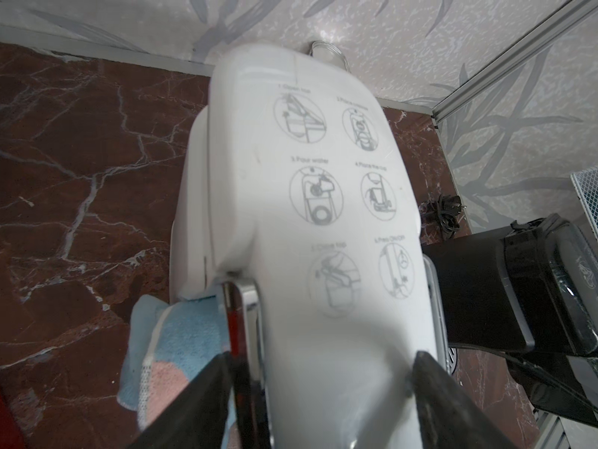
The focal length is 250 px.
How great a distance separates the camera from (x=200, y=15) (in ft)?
1.075

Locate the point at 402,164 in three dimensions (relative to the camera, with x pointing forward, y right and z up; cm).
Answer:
(12.4, 5.3, 2.9)

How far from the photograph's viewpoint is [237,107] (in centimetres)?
8.8

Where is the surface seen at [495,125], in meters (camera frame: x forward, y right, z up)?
(0.568, 0.479, 0.226)

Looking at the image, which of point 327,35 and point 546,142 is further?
point 546,142

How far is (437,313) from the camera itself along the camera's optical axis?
0.104m

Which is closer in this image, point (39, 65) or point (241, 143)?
point (241, 143)

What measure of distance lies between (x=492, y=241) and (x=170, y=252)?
0.350 m

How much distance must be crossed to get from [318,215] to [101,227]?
0.895ft

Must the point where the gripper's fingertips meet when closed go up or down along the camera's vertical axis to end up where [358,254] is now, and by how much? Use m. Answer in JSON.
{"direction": "up", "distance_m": 0.040}

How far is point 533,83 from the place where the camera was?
0.496 metres

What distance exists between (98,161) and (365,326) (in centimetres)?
32.0

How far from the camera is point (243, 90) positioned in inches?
3.60

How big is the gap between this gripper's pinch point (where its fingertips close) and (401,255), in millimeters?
50

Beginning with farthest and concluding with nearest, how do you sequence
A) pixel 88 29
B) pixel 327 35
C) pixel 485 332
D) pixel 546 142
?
1. pixel 546 142
2. pixel 327 35
3. pixel 88 29
4. pixel 485 332

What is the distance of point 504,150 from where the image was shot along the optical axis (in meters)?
0.559

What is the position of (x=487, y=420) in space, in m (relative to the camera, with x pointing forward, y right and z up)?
(0.059, 0.047, -0.046)

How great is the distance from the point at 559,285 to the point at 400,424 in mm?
229

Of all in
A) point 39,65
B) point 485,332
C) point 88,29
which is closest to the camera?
point 485,332

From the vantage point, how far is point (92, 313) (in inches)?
9.81

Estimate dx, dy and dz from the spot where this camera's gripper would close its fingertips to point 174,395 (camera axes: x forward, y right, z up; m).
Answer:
(0.018, -0.061, -0.018)

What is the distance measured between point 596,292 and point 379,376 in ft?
0.885

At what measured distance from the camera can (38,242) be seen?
24.7cm

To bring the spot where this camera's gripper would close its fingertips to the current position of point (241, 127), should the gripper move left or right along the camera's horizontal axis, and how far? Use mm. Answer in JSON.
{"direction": "left", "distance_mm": 28}

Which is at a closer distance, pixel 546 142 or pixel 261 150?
pixel 261 150

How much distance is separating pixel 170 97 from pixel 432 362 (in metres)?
0.380

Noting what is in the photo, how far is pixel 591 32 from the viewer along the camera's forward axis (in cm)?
41.4
